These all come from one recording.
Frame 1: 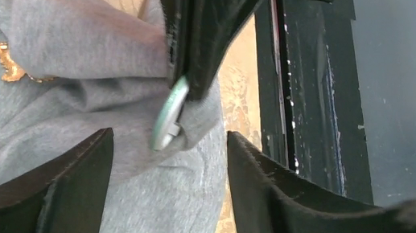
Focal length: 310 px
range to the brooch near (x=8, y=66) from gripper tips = 15.2 centimetres.
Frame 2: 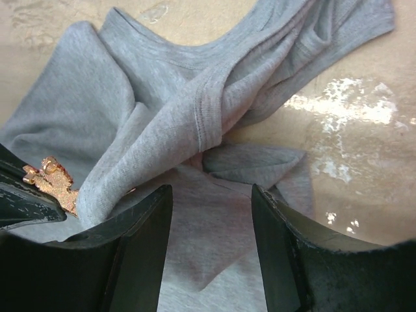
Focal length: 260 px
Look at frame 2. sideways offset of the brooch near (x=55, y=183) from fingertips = Left by 8.7 centimetres.
